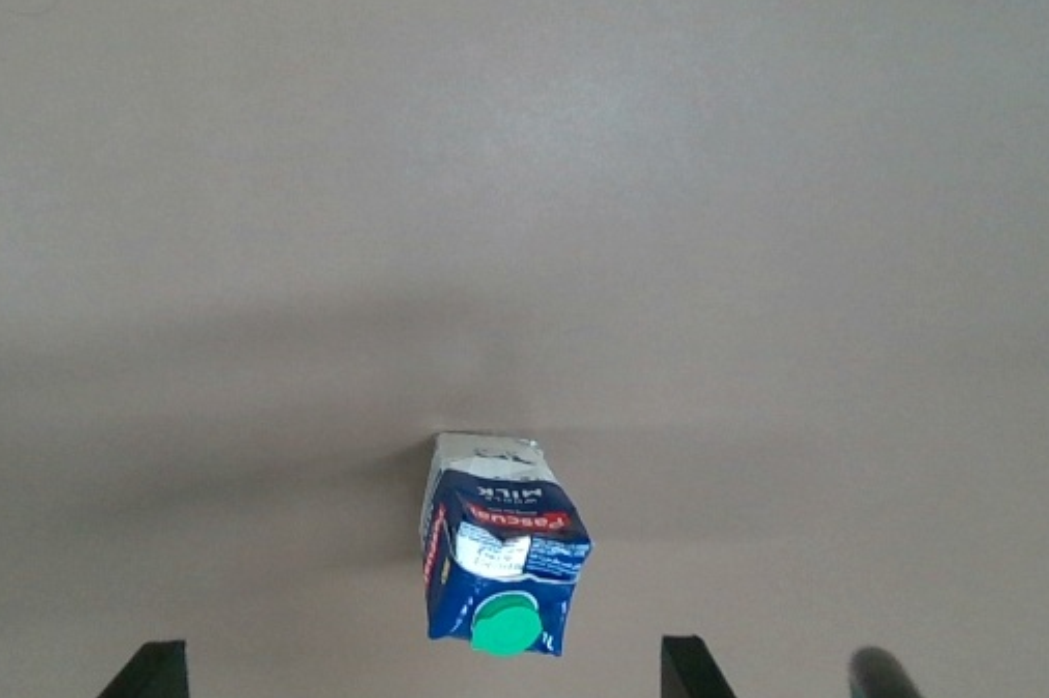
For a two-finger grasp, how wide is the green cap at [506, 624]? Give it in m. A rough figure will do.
0.03
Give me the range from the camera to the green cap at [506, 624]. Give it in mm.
378
